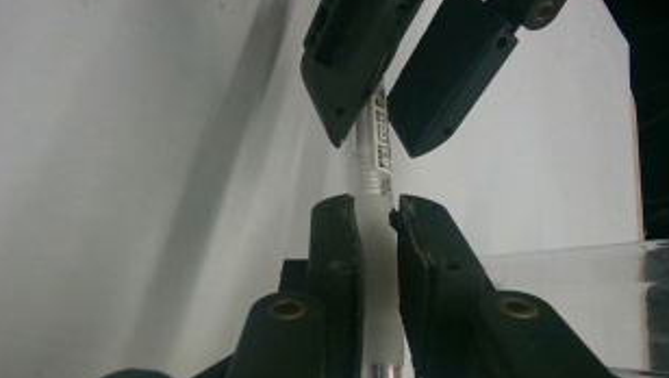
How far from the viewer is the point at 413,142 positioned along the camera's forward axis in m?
0.130

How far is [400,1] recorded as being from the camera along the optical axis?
0.274ft

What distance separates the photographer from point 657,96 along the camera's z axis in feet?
4.121

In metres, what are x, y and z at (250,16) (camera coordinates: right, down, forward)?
(-0.028, -0.058, 0.162)

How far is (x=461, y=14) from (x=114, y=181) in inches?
3.85

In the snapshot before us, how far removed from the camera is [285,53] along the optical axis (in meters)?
0.170

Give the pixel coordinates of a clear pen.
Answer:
(374, 153)

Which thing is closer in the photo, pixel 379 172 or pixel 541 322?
pixel 541 322

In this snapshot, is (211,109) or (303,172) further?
(303,172)

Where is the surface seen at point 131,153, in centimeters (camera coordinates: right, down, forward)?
(-5.4, -0.9, 12.6)

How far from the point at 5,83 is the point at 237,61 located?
6.6cm

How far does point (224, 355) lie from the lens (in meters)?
0.133

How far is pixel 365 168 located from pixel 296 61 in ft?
0.292

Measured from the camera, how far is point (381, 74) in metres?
0.108

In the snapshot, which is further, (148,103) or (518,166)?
(518,166)

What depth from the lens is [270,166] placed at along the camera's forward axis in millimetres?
156

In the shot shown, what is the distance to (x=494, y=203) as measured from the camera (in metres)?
0.255

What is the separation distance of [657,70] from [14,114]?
1.505 metres
